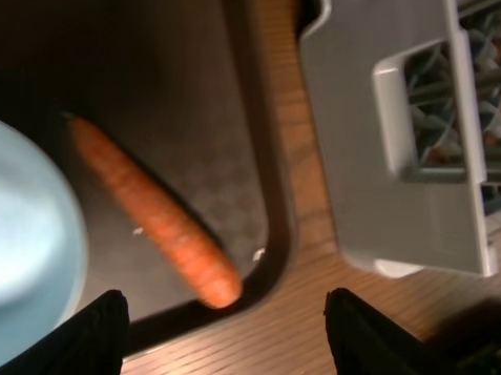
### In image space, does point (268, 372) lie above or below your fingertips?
Below.

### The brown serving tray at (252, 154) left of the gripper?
No.

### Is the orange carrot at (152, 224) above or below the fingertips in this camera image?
Above.

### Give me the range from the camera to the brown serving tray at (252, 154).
21.6 centimeters.

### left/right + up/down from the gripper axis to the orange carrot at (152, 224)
Left by 3.6 centimeters, down by 2.2 centimeters.

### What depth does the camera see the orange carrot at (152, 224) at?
17.5 centimeters.

